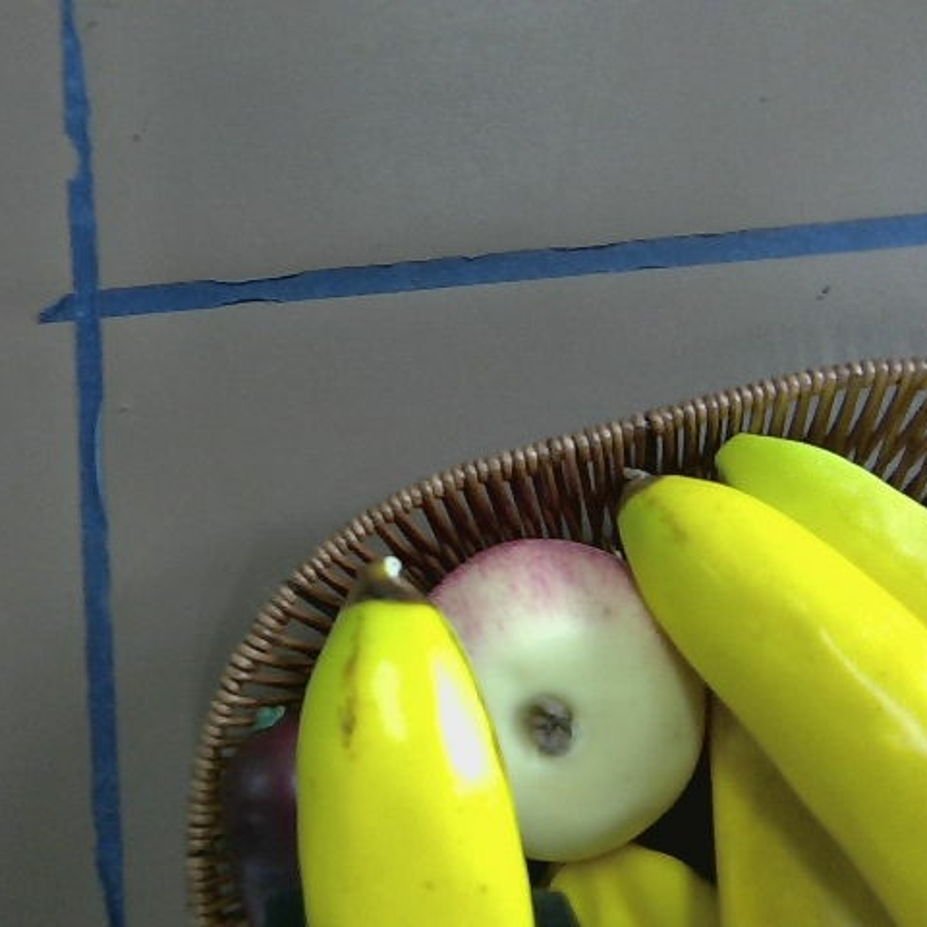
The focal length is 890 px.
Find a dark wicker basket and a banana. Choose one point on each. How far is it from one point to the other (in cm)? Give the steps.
Dark wicker basket: pixel (881, 414), depth: about 25.0 cm
Banana: pixel (404, 806), depth: about 13.1 cm
Offset across the image: about 15.6 cm
Depth offset = 25.0 - 13.1 = 11.9 cm
Distance = sqrt(offset across the image^2 + depth offset^2) = sqrt(15.6^2 + 11.9^2) = 19.6 cm
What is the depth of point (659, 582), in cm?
20.8
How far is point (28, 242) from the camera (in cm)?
31.6
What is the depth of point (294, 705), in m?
0.275
